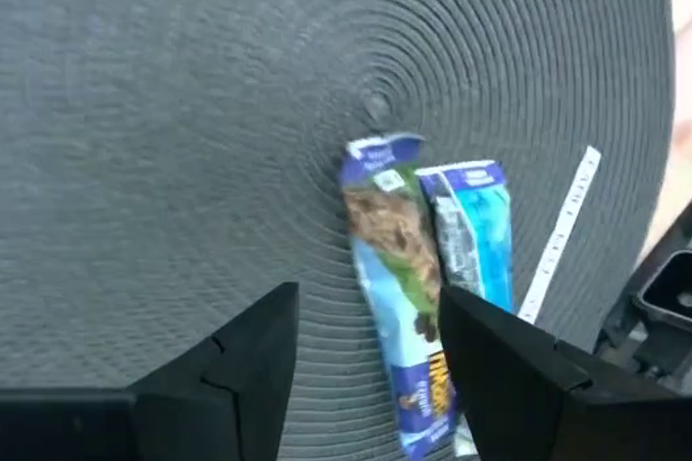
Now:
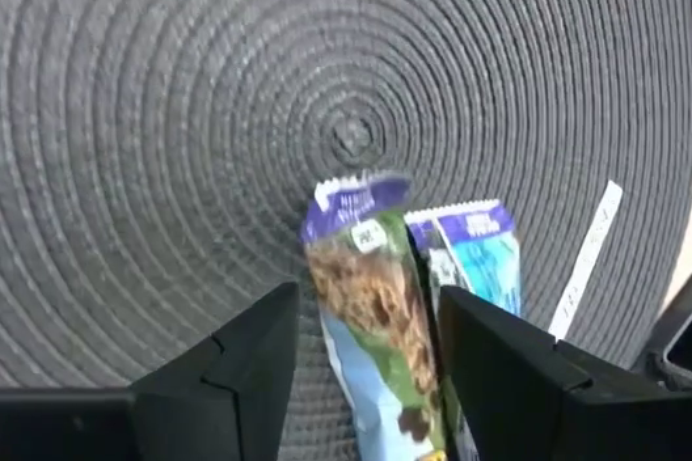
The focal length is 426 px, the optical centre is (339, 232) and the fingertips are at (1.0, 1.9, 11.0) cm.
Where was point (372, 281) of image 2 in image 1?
[393, 214]
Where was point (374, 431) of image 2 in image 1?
[394, 333]
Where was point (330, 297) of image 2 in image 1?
[361, 226]
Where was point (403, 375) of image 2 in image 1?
[417, 287]
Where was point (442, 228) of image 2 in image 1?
[447, 180]
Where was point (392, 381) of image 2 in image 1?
[409, 292]
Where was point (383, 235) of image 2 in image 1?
[401, 180]
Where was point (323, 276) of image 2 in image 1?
[356, 210]
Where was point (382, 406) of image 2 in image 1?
[400, 311]
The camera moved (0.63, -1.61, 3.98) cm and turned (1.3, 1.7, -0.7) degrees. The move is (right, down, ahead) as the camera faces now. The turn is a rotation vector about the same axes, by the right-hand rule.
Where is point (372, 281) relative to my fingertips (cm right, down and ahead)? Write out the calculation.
Match in image 1: (393, 214)
Lens distortion: small
With the camera's turn undone = (393, 214) rotated by (-1.3, -1.7, 0.7) degrees = (380, 224)
Parallax in y = 224 - 281 = -57 px
Pixels from centre = 224 - 232 = -8 px
Depth = (focal length × move down - pixels from centre × move ahead) / parallax = (426 × (-1.61) - (-8) × 3.98) / (-57) = (-685.86 - (-31.84)) / (-57) = -654.02 / (-57) = 11.5 cm
Right of the camera = (x - centre x) × depth / focal length = (372 - 339) × 11.5 / 426 = 0.9 cm
Down from the camera = (y - centre y) × depth / focal length = (281 - 232) × 11.5 / 426 = 1.3 cm
Offset = (right, down, depth) - fingertips = (0.9, 1.3, 11.5) - (1.0, 1.9, 11.0) = (-0.1, -0.6, 0.5) cm
Would the fingertips close on that exact spot? maybe
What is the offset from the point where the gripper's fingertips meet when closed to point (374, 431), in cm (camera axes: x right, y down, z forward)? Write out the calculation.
Match in image 1: (394, 333)
Lens distortion: small
With the camera's turn undone = (394, 333) rotated by (-1.3, -1.7, 0.7) degrees = (380, 343)
Parallax in y = 343 - 431 = -88 px
Pixels from centre = 343 - 232 = 111 px
Depth = (focal length × move down - pixels from centre × move ahead) / parallax = (426 × (-1.61) - 111 × 3.98) / (-88) = (-685.86 - 441.78) / (-88) = -1127.64 / (-88) = 12.8 cm
Right of the camera = (x - centre x) × depth / focal length = (374 - 339) × 12.8 / 426 = 1.1 cm
Down from the camera = (y - centre y) × depth / focal length = (431 - 232) × 12.8 / 426 = 6.0 cm
Offset = (right, down, depth) - fingertips = (1.1, 6.0, 12.8) - (1.0, 1.9, 11.0) = (0.1, 4.1, 1.8) cm
Would the fingertips close on that exact spot? no
